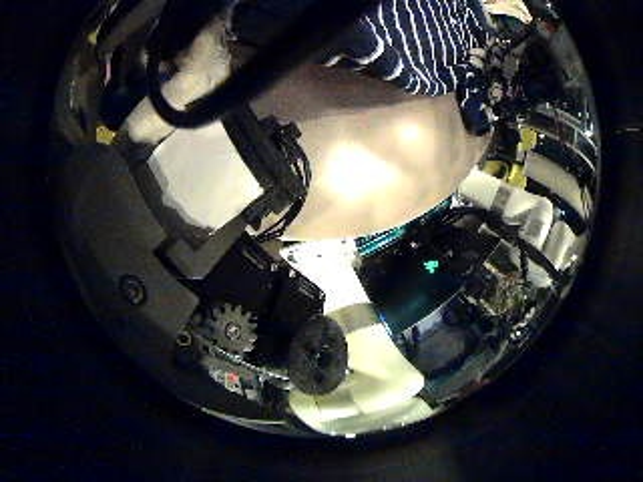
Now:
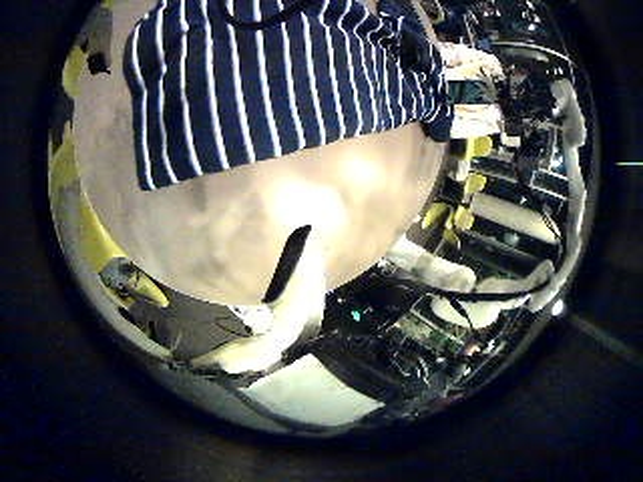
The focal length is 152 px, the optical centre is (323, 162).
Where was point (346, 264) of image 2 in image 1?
[431, 176]
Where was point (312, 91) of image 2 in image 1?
out of view
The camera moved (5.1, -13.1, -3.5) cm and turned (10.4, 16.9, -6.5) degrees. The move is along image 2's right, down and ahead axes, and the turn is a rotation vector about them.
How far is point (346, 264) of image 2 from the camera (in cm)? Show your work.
Match in image 1: (431, 176)
Lens distortion: too large to triangulate
Estimated depth: about 27.6 cm
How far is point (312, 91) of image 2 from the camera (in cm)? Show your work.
Match in image 1: out of view, so can't triangulate
Estimated depth: about 16.5 cm
